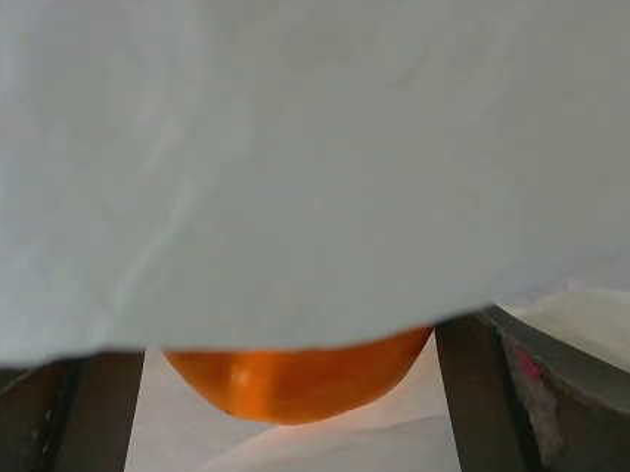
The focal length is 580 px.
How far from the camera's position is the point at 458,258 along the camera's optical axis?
0.24 meters

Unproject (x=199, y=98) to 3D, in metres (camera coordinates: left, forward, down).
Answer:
(0.047, 0.233, -0.056)

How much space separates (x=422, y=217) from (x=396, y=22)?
80mm

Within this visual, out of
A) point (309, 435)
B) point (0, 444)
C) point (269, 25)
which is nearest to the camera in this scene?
point (0, 444)

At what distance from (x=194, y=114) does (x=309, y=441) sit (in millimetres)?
154

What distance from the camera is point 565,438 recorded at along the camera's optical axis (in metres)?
0.08

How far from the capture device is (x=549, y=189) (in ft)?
0.80

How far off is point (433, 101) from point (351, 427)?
0.15 m

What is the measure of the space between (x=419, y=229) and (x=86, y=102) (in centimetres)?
14.8

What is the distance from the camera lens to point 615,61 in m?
0.23

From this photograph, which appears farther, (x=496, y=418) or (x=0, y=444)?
(x=496, y=418)

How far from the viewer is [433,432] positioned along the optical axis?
0.26 metres

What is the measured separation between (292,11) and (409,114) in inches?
2.48

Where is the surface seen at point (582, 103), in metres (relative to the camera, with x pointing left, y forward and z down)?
(-0.111, 0.239, -0.055)

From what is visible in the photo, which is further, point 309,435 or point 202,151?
point 309,435

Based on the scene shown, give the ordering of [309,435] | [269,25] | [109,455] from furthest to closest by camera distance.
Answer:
[309,435] → [269,25] → [109,455]

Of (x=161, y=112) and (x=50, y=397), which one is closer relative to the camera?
(x=50, y=397)

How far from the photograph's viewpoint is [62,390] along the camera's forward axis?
0.09 meters

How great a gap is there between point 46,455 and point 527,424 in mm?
73

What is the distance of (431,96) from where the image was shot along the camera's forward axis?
0.24m

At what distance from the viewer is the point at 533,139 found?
0.24 metres

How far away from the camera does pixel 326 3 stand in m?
0.23

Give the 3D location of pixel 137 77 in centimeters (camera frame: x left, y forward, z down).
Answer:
(7.3, 23.4, -6.6)
